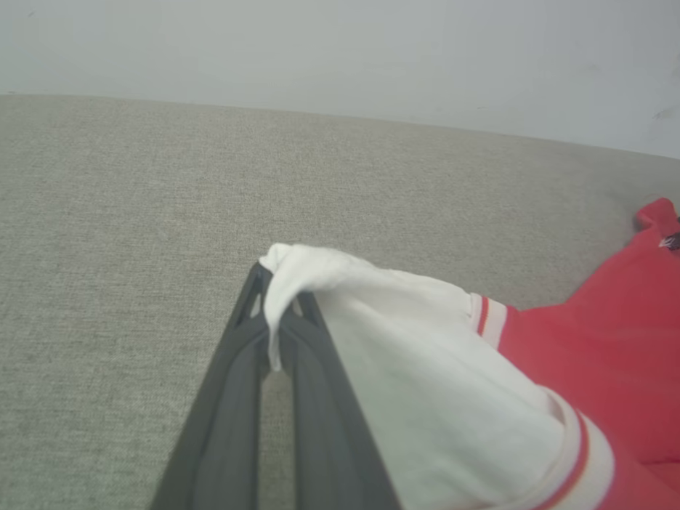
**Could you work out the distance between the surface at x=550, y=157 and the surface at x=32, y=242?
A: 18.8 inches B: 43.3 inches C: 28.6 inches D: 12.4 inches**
A

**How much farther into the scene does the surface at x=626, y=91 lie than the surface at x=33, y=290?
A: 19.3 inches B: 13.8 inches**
A

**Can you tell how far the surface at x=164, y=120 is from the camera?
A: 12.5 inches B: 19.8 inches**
A

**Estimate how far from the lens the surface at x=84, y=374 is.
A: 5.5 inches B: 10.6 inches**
A

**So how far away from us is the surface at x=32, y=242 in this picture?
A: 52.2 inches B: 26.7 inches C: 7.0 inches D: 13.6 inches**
C

